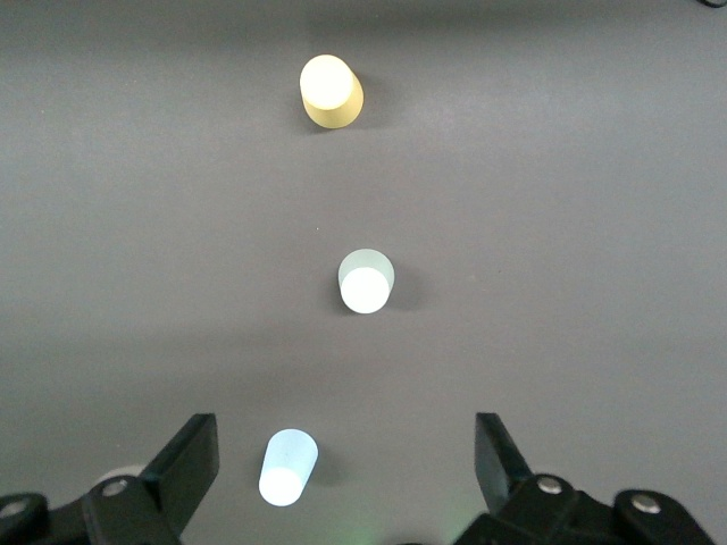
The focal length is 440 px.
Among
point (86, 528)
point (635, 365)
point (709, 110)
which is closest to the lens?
point (86, 528)

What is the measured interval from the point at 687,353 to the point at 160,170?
0.77 m

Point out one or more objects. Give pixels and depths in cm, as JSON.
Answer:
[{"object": "green cup", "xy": [366, 281], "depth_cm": 51.4}, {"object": "yellow cup", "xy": [331, 91], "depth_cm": 47.4}, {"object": "light blue cup", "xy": [287, 467], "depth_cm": 57.8}]

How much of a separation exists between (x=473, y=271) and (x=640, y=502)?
513mm

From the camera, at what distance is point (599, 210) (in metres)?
0.58

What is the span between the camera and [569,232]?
1.925ft

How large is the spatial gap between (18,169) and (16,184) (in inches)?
0.80

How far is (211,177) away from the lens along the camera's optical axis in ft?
1.91

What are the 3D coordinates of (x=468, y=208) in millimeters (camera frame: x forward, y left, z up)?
(583, -135, 87)

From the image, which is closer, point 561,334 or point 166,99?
point 166,99

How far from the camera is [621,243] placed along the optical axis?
0.59m

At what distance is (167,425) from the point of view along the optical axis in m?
0.65

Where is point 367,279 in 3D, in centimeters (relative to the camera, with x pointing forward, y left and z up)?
(51.4, -0.1, -0.7)

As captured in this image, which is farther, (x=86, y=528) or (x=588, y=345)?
(x=588, y=345)

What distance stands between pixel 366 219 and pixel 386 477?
39.1 cm

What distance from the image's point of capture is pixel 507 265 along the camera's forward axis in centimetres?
59.7

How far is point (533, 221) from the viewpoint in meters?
0.58

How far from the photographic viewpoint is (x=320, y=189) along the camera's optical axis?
58.1cm
